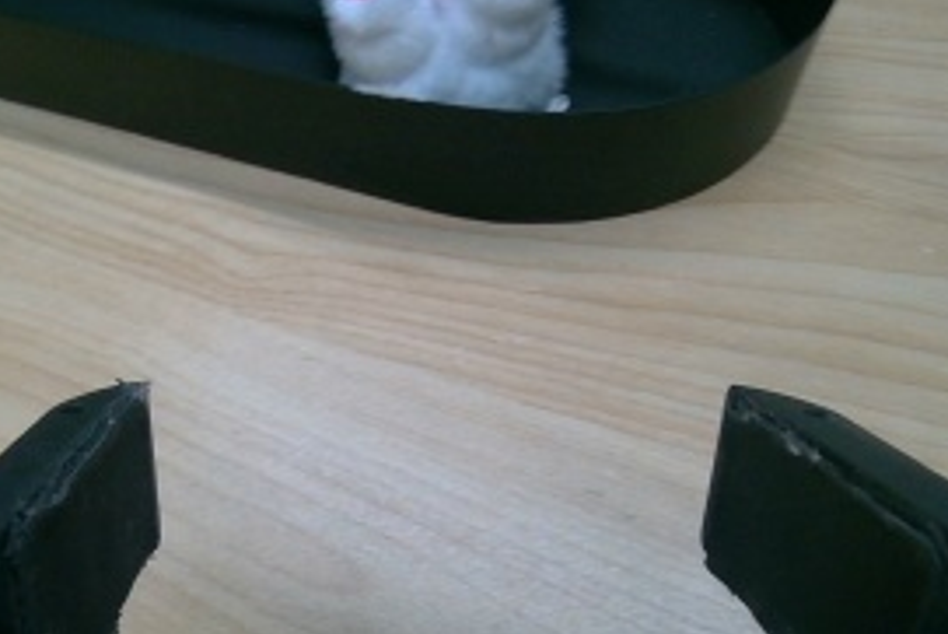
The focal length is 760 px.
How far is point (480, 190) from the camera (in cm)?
17.8
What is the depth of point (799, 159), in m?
0.192
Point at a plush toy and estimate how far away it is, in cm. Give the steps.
Pixel: (439, 43)
Edges: (337, 47), (561, 47)
Size in pixels = 561 - 337 = 224 px
Physical size ~ 5.8 cm
Depth = focal length * physical size / size in pixels = 760 * 5.8 / 224 = 19.7 cm
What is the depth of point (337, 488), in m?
0.144
